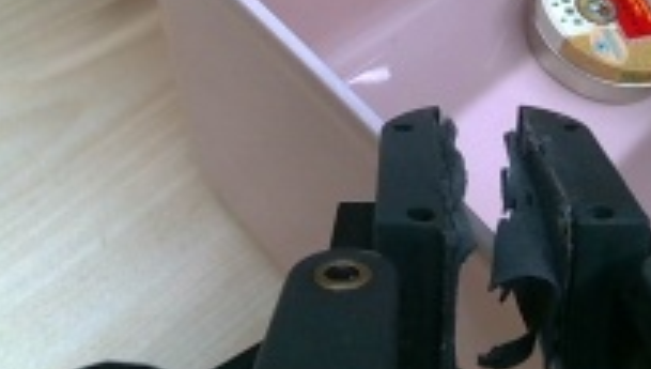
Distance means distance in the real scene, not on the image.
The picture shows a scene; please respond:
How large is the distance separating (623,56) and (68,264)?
0.692 feet

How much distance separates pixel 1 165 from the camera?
9.81 inches

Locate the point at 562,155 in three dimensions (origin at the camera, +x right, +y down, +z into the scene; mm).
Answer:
(32, -4, 90)

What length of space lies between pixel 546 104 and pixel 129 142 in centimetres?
15.9

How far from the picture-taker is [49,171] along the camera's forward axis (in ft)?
0.816

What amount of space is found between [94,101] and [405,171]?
19.9cm

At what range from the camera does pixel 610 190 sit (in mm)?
81

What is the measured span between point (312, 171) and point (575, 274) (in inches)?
3.32

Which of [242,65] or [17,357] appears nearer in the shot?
[242,65]

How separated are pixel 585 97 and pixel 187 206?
0.529ft

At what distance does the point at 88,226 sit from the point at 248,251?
52 millimetres

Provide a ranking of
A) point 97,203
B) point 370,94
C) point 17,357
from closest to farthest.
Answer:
point 17,357 < point 97,203 < point 370,94

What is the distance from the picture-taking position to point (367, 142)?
0.106 meters

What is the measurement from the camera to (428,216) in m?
0.081

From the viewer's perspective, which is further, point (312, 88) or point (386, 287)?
point (312, 88)

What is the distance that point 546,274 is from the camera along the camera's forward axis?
0.260ft

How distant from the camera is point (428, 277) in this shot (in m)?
0.079

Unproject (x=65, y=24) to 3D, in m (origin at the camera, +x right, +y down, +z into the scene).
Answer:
(-0.098, -0.062, 0.278)

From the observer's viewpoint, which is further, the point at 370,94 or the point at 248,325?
the point at 370,94

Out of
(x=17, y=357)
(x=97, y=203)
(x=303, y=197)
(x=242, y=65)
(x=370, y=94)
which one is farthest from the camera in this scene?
(x=370, y=94)

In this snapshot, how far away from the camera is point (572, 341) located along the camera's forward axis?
0.078 metres

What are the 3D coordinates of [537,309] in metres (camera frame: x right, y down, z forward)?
(0.026, 0.015, 0.083)

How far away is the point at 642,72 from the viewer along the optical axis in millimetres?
255
